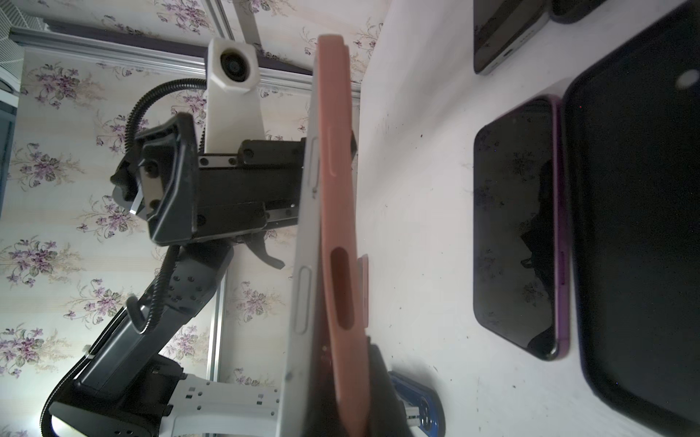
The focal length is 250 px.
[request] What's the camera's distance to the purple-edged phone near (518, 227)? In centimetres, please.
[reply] 16.1 centimetres
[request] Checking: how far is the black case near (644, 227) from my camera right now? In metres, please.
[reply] 0.103 metres
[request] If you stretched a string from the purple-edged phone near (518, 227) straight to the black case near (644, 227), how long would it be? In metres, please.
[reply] 0.059 metres
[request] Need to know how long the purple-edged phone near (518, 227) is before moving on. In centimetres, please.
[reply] 14.6 centimetres
